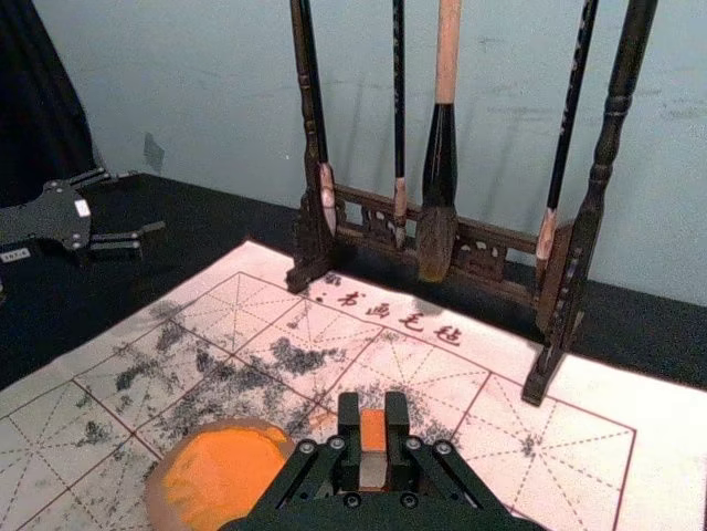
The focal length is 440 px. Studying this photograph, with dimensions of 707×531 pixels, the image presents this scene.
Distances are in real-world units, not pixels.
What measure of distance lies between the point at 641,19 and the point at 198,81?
0.574 metres

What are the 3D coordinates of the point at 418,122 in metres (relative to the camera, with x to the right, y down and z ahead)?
(0.072, -0.153, 0.464)

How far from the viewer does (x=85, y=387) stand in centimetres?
36.8

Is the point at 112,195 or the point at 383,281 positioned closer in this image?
the point at 383,281

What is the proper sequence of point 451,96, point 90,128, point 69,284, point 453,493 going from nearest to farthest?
point 453,493 → point 451,96 → point 69,284 → point 90,128

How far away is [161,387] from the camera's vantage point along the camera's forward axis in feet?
1.194

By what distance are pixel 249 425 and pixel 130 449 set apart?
9.5 centimetres

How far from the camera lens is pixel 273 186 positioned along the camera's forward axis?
2.104ft

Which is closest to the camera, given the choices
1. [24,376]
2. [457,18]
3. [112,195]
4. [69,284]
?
[457,18]

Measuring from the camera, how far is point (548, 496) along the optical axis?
26.1 centimetres

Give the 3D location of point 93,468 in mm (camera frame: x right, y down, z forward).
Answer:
(-182, 144, 305)

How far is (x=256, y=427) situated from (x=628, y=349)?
0.981 feet

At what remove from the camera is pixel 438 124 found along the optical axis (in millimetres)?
295

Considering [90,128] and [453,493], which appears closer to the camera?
[453,493]

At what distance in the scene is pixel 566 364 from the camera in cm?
34.4

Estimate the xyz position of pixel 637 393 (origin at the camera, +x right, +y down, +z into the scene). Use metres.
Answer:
(0.210, 0.093, 0.315)

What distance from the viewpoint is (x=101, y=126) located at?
33.56 inches

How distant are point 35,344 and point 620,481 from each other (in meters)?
0.501

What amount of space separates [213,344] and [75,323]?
163 mm

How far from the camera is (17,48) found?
2.528 ft

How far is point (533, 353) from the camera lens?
1.172 ft

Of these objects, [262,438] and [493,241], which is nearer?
[262,438]

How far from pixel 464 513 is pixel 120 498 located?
10.88 inches
